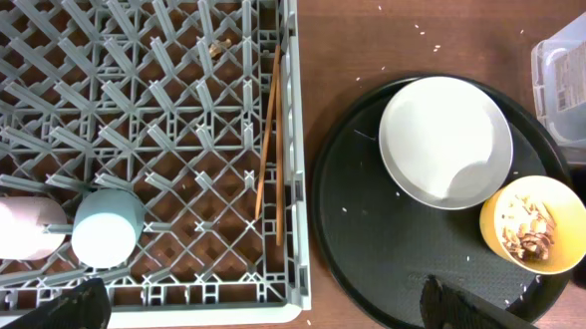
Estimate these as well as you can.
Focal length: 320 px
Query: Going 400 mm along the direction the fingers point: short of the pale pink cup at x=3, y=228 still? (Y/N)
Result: N
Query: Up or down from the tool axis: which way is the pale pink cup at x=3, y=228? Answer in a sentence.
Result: It's down.
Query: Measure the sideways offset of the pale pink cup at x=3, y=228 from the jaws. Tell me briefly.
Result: Looks like 259 mm to the left.
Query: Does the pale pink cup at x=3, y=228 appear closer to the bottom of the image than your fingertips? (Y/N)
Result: N.
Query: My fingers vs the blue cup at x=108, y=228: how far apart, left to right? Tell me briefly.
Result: Something like 157 mm to the left.
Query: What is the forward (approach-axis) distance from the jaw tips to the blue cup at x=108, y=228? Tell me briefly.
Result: Around 188 mm to go.
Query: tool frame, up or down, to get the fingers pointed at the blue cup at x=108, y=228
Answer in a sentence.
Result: Move down.
